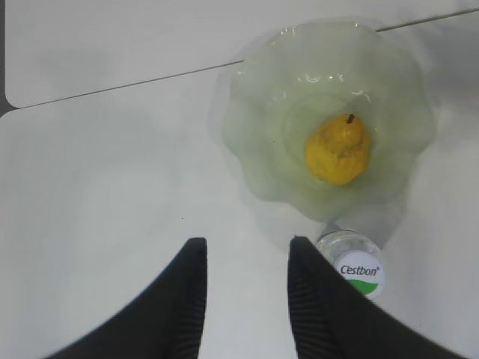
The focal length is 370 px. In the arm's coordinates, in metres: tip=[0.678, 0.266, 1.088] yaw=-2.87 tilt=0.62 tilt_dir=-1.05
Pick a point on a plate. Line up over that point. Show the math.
Plate: pixel (259, 111)
Spot straight below the gripper: (289, 257)
Gap right in the image ≈ -0.031 m
Gap up in the image ≈ 0.171 m
Image right, in the arm's axes = (cos(yaw), sin(yaw)) = (cos(-2.87), sin(-2.87)) = (-0.963, -0.268)
Image up, in the arm's axes = (-sin(yaw), cos(yaw)) = (0.268, -0.963)
Move = gap right × image right + gap up × image up = -0.031 × (-0.963, -0.268) + 0.171 × (0.268, -0.963) = (0.076, -0.156) m
Target = tip + move = (0.678, 0.266) + (0.076, -0.156) = (0.754, 0.110) m
Distance to move = √(0.076² + (-0.156)²) = 0.174 m
Already lined up (within 0.02 m)? 0.174 ≥ 0.02, so no
